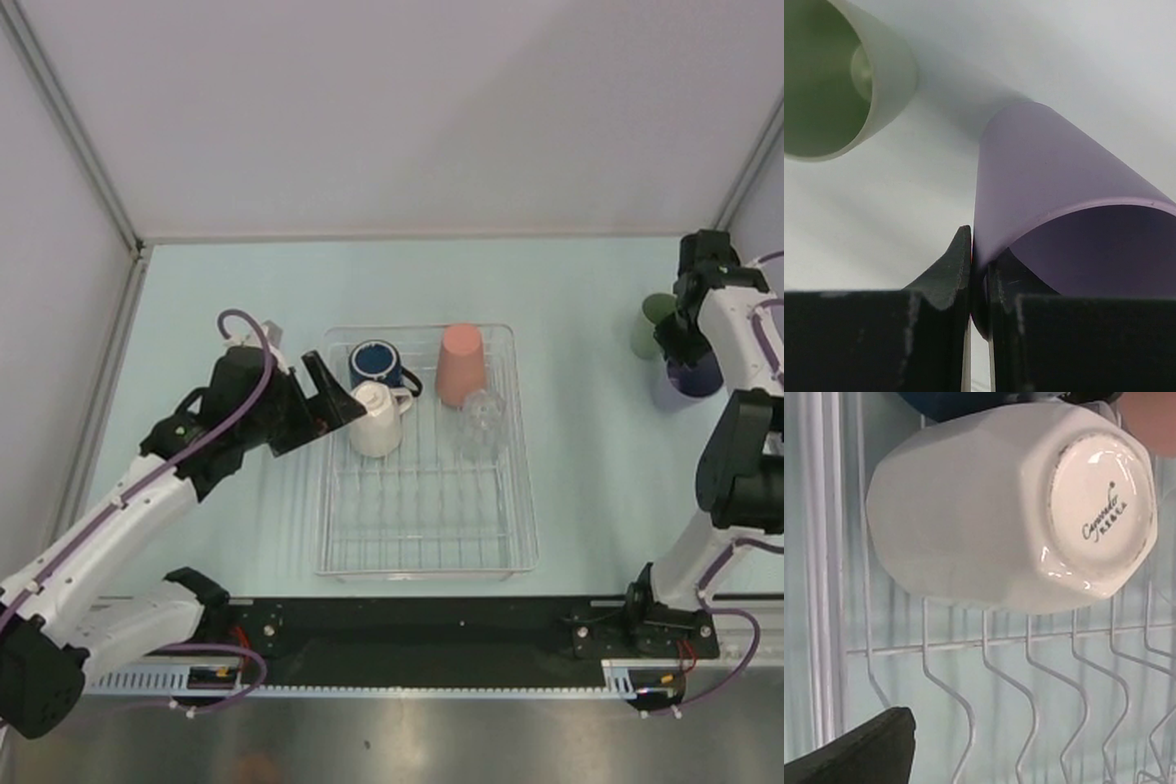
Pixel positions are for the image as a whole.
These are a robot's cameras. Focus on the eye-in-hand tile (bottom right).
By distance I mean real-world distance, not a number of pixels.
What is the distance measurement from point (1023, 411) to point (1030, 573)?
5.5 centimetres

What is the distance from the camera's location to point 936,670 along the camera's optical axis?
0.313 metres

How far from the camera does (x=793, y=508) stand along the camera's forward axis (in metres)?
0.274

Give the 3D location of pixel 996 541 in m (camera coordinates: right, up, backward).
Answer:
(0.006, 0.015, -0.189)

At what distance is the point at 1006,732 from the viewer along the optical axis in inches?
13.32

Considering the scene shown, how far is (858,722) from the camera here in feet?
0.968

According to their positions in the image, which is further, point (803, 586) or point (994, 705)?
point (994, 705)

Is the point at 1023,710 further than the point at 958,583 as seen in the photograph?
Yes

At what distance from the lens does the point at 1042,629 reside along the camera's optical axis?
346 mm

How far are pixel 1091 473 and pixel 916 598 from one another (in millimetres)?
143

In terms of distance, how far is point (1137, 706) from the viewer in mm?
391

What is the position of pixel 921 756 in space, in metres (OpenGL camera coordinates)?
(-0.032, -0.093, -0.313)

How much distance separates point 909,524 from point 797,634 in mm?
87

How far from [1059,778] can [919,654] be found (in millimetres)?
134

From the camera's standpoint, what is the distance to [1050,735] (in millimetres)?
355

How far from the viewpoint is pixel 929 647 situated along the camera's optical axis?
1.007 feet

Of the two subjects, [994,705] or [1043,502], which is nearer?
[1043,502]

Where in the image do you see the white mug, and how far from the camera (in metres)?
[998, 500], 0.184 metres
